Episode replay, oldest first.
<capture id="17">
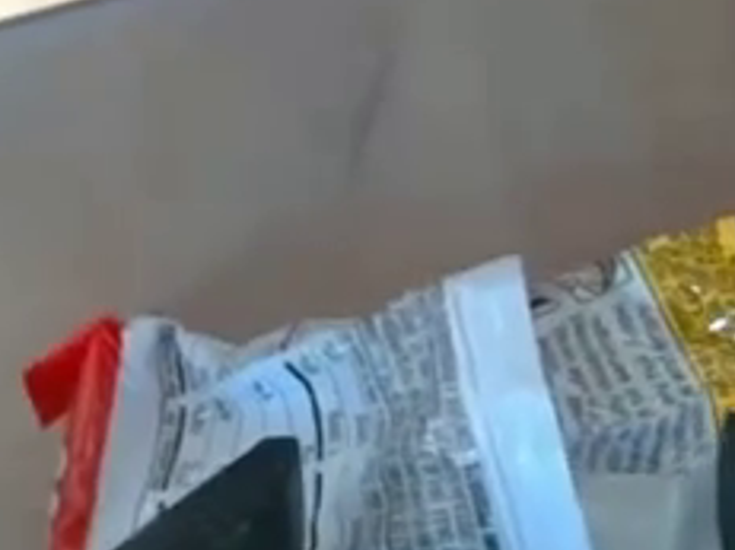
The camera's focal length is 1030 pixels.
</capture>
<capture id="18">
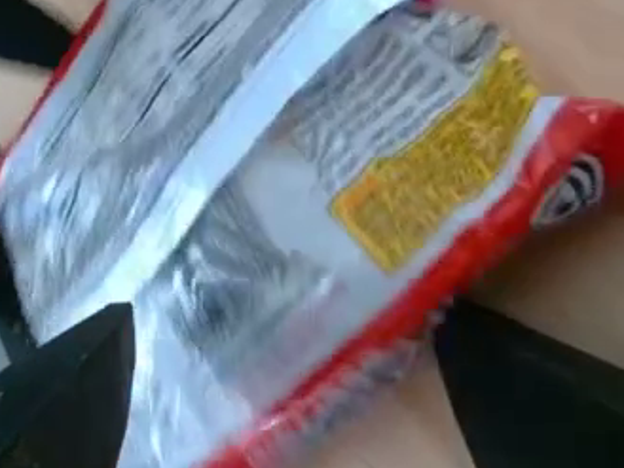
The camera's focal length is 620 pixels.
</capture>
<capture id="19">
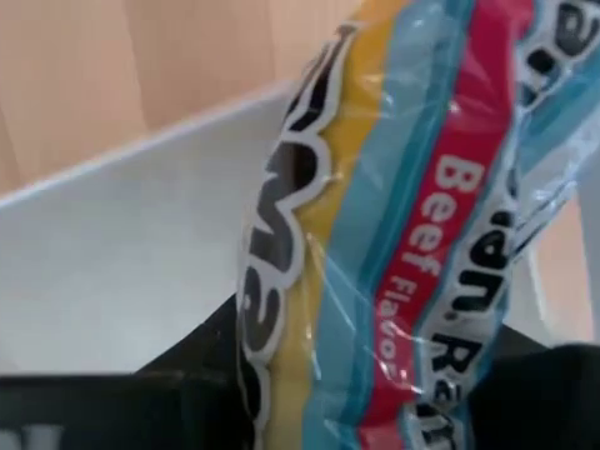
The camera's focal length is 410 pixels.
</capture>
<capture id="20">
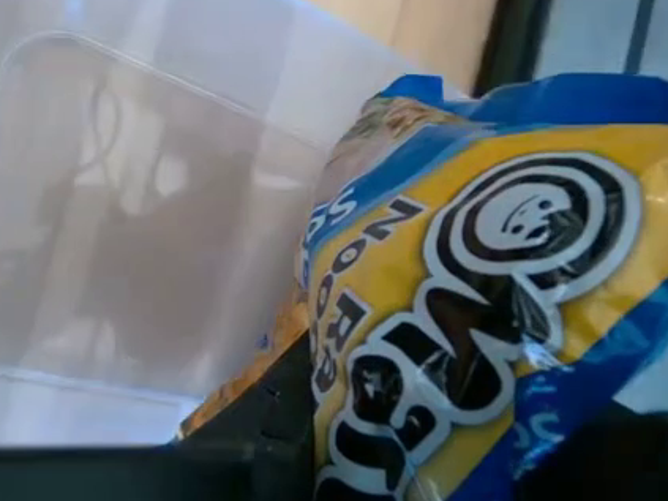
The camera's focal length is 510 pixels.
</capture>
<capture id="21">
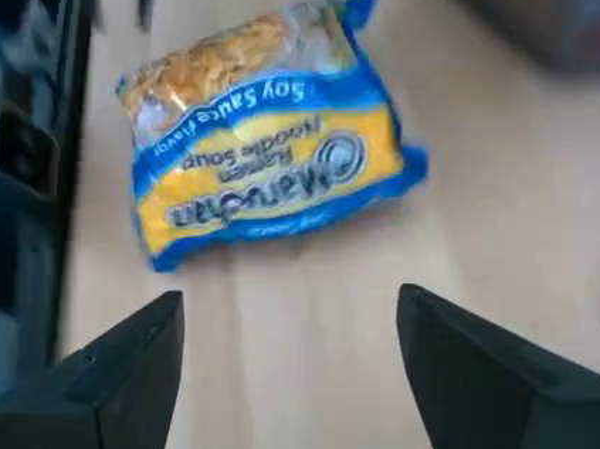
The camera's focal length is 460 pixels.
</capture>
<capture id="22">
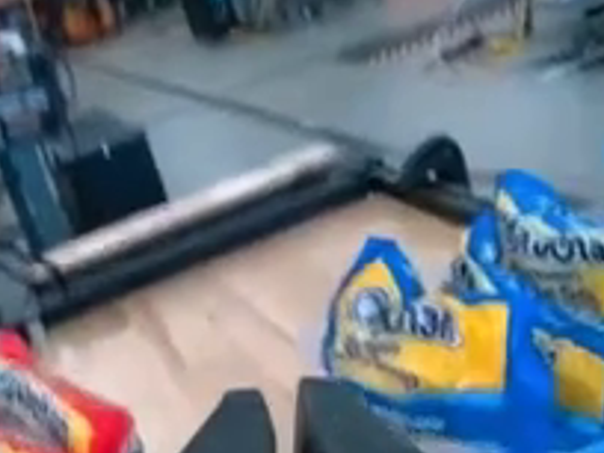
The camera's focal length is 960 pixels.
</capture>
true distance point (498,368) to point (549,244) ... 7.0 cm
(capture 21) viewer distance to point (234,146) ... 18.9 cm
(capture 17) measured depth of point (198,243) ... 16.7 cm
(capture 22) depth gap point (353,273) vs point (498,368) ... 7.8 cm
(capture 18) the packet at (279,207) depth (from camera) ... 10.4 cm
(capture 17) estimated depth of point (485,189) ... 15.8 cm
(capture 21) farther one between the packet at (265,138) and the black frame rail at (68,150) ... the black frame rail
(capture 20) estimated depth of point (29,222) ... 17.1 cm
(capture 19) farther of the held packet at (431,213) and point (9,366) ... point (9,366)
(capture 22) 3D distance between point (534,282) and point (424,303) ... 5.2 cm
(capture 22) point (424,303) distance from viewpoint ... 37.8 cm
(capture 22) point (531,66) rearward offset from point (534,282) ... 354.7 cm
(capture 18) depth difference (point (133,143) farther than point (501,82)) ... 3.2 cm
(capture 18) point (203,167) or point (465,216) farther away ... point (203,167)
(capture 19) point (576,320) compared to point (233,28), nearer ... point (233,28)
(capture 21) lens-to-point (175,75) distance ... 20.4 cm
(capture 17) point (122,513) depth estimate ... 11.9 cm
